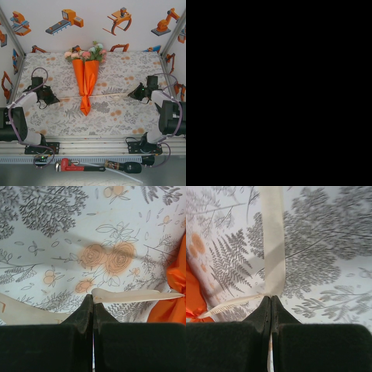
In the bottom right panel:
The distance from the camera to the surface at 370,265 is 119mm.
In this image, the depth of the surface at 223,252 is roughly 238mm.
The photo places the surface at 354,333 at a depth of 34mm.
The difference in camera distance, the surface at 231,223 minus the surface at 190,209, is -45mm.
